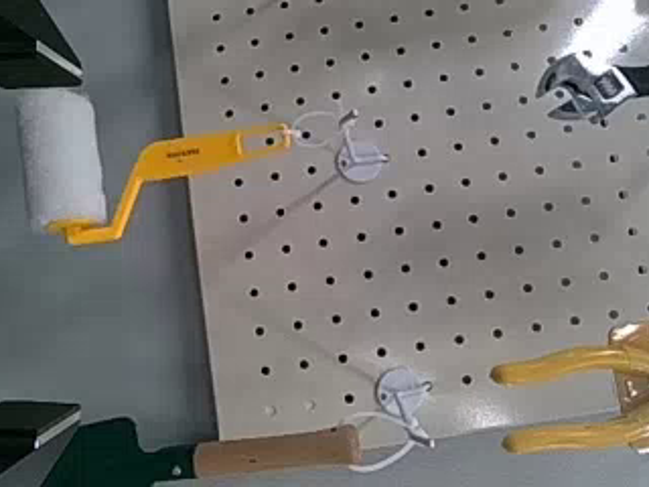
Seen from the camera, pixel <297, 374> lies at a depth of 0.322 meters.
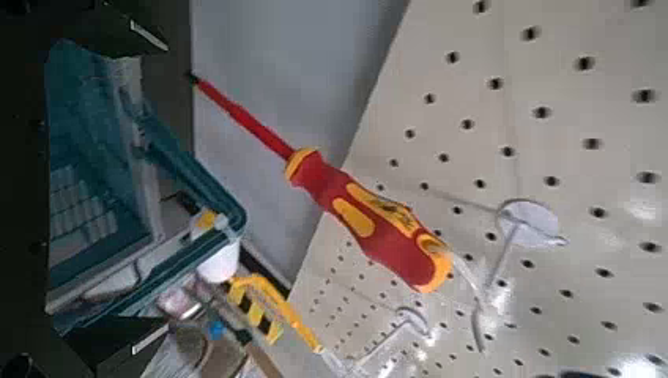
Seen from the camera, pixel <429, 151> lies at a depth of 0.238 meters.
